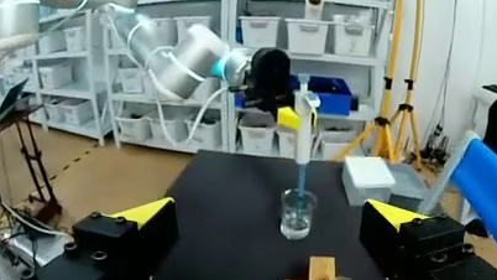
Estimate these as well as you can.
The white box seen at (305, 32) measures 25.6 cm across.
